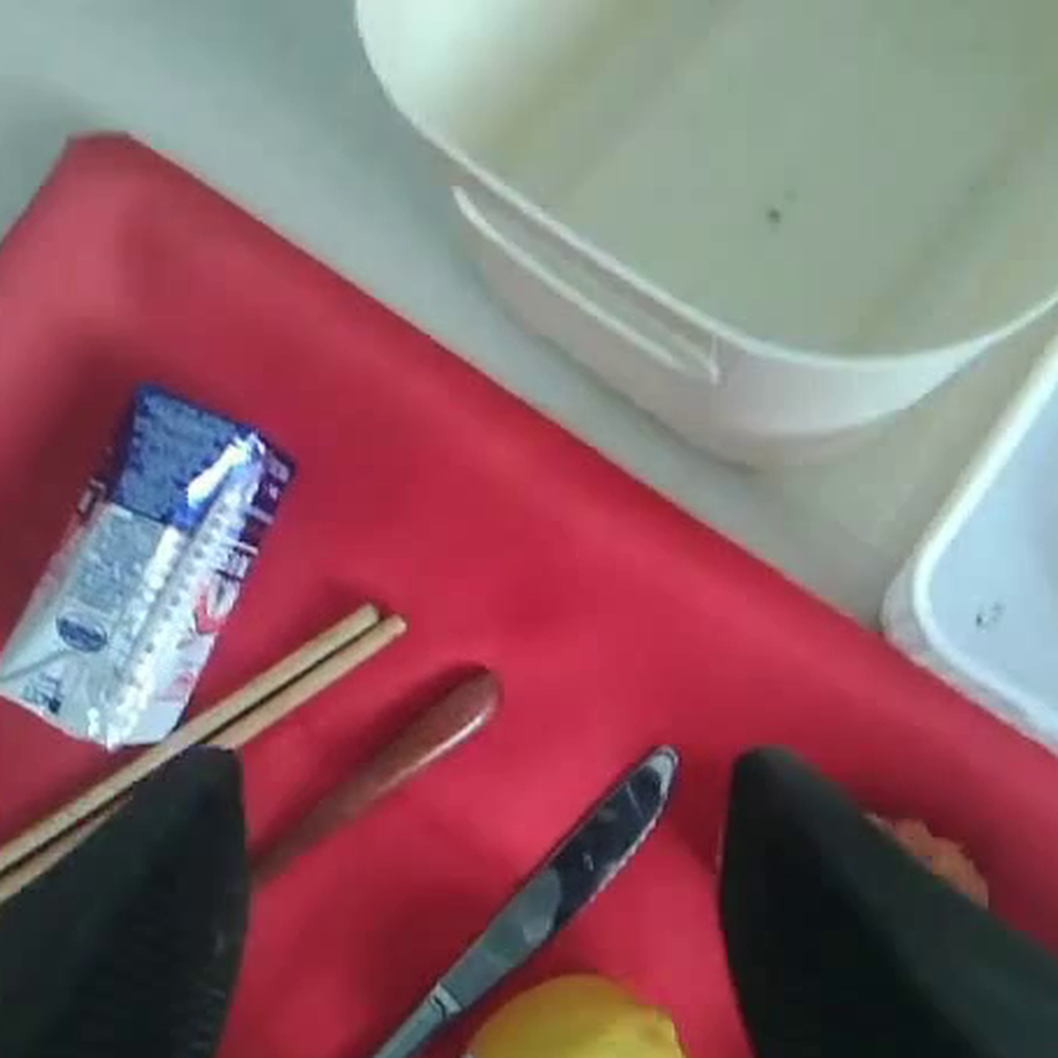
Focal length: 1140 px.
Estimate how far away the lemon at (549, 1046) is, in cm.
29.9
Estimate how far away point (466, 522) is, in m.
0.364
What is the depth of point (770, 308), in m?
0.370
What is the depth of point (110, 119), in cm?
41.8
